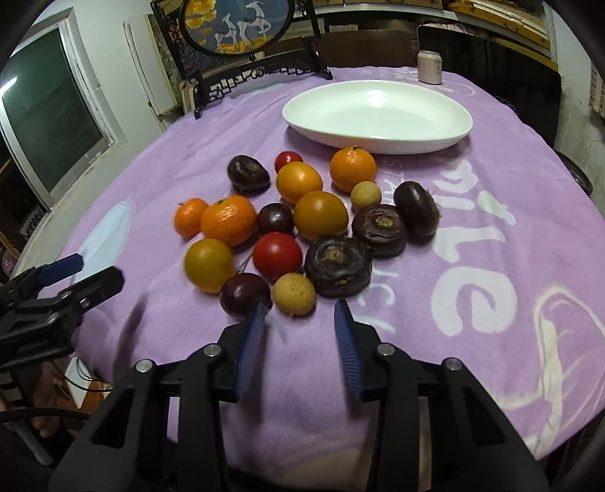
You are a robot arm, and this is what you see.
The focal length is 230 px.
I'd like the distance from the camera to the spot at pixel 408,262.
The spot at pixel 408,262 is at a depth of 143 mm.
If I'm looking through this camera, how far away is the spot at pixel 328,157?
By my estimate, the spot at pixel 328,157 is 239 mm from the camera.
How far from the camera would you say the spot at pixel 436,103 is?
Relative to the camera, the spot at pixel 436,103 sits at a depth of 261 mm.
Identify the one closer to the camera: the spot at pixel 280,303 or the spot at pixel 104,179.
The nearer to the camera, of the spot at pixel 280,303 and the spot at pixel 104,179, is the spot at pixel 280,303.
Estimate how far from the lens the spot at pixel 250,371 is.
Relative to the camera, the spot at pixel 250,371 sits at a depth of 82 mm.
What's the distance to the spot at pixel 256,312 from the camera position?
The estimated depth of the spot at pixel 256,312 from the camera is 109 mm.
The spot at pixel 250,371 from the spot at pixel 408,262, distance?
The spot at pixel 250,371 and the spot at pixel 408,262 sit about 118 mm from each other.
